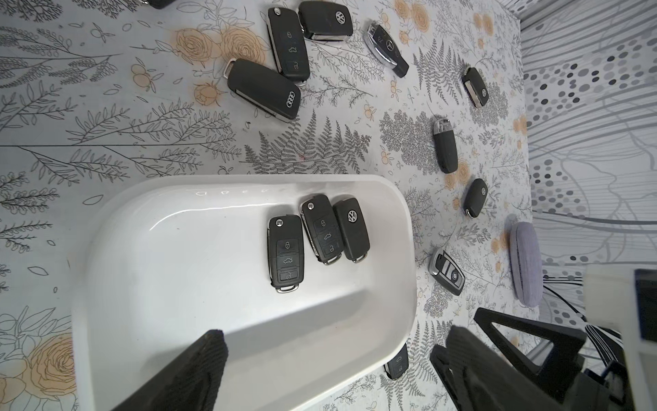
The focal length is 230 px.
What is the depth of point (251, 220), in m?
0.219
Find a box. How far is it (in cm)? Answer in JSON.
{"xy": [205, 274], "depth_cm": 19.8}
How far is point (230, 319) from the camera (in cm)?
20.6
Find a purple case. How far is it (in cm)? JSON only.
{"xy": [526, 264], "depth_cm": 45.5}
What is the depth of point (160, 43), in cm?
19.0
